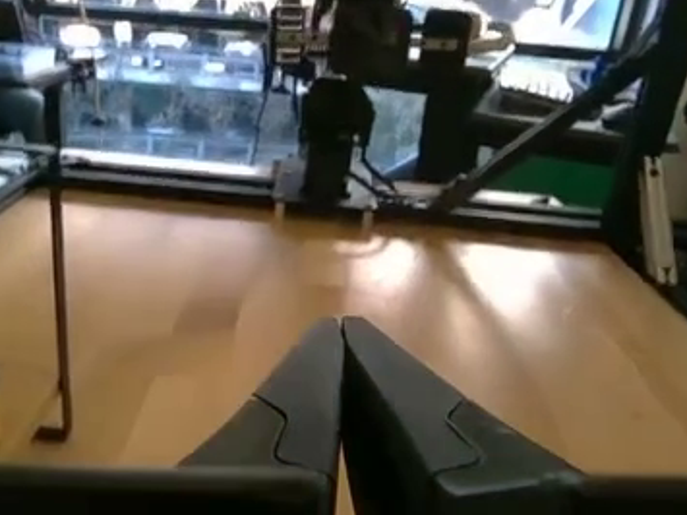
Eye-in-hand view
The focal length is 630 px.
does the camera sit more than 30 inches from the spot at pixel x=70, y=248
Nope
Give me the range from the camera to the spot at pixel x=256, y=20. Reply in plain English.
Its depth is about 119.2 inches.
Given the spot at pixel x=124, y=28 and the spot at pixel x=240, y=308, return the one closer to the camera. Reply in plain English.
The spot at pixel x=240, y=308 is in front.
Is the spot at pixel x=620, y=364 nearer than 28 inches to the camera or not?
Yep
